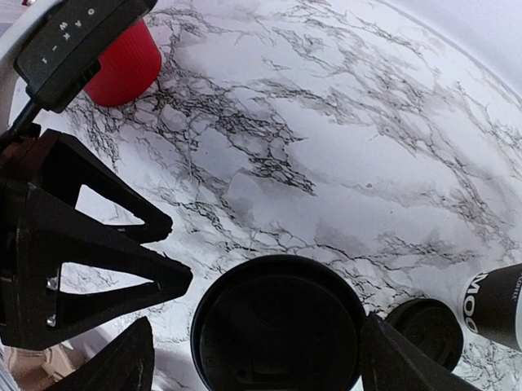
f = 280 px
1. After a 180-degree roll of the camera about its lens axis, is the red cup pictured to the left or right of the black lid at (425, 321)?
right
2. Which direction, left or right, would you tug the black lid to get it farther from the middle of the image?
right
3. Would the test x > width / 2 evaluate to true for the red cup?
no
